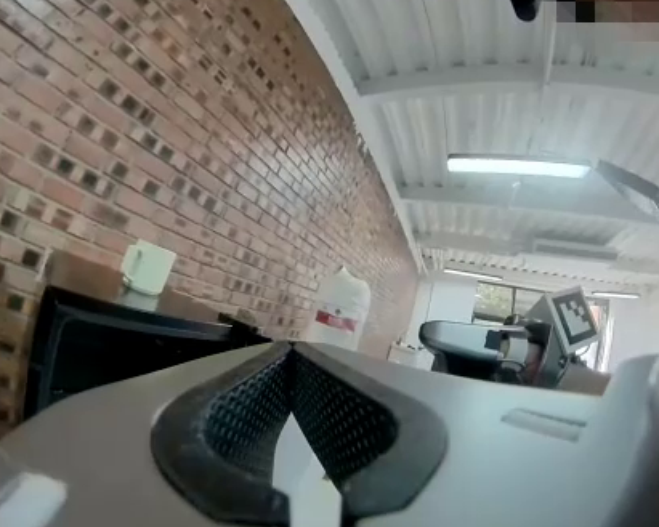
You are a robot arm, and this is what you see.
Tell me the distance from the viewpoint to the mug seen at (148,268). [m] Answer in JSON.
Answer: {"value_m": 0.390}
What's the depth of the spot at (114,133) in this frame (m)? Answer in JSON.
Answer: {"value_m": 0.417}
Camera-wise, the spot at (337,164) or the spot at (246,265), which is closer? Answer in JSON.
Answer: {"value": "spot at (246,265)"}
Distance from the mug seen at (148,268) to the spot at (246,265) (m)? Answer in JSON.
Answer: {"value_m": 0.573}
Camera distance of the spot at (196,90) (m)? Answer in JSON.
Answer: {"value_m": 0.580}
Is the spot at (300,72) nearer the camera than the spot at (324,138), or is it the reverse? Answer in JSON.
Answer: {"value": "spot at (300,72)"}
how far apart the spot at (324,138) and the spot at (196,90)
[m] Answer in JSON.
Answer: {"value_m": 0.823}
